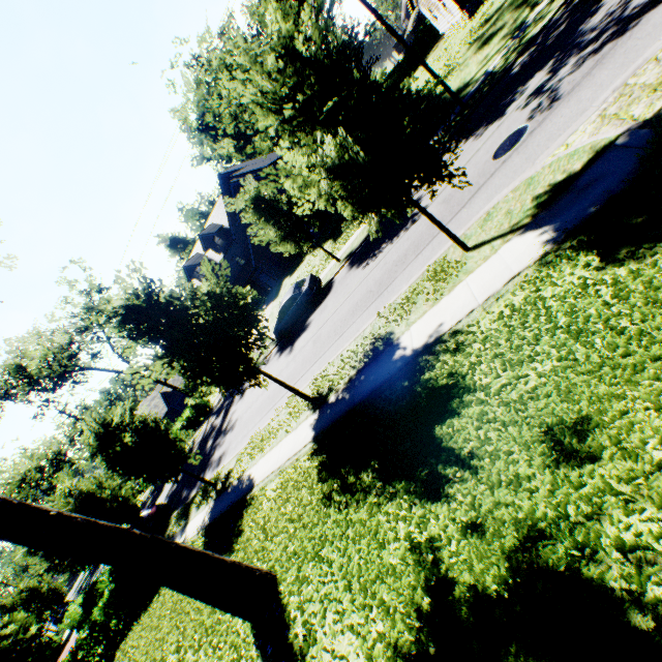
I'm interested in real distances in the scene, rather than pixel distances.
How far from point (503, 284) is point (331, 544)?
571cm

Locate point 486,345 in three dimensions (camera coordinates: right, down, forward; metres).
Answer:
(2.69, 0.26, 5.71)

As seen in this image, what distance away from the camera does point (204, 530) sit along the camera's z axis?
13484mm

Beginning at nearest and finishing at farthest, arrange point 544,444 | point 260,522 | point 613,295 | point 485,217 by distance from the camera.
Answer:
point 544,444 < point 613,295 < point 485,217 < point 260,522

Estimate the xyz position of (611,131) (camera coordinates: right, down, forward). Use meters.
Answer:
(5.18, -3.67, 6.10)

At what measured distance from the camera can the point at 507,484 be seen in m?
3.72

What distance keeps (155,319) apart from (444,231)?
26.3 feet

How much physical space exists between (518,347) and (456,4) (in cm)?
3393

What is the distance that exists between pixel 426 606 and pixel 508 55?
1975cm

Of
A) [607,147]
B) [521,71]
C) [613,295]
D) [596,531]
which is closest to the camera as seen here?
[596,531]

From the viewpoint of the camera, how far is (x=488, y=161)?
402 inches

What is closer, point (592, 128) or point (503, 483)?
point (503, 483)

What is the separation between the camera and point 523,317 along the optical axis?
17.3 ft

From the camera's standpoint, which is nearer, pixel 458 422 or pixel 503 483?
pixel 503 483

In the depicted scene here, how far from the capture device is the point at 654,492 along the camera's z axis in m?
2.61

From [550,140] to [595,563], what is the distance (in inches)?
348

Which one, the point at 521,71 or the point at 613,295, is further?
the point at 521,71

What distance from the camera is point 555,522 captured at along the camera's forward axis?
119 inches

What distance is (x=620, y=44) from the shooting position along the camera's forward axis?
762 cm

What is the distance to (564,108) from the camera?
817 centimetres

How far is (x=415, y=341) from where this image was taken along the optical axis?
784 centimetres

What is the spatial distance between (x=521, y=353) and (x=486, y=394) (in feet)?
2.59

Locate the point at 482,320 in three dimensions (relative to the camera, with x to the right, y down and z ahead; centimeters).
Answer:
(286, -21, 626)
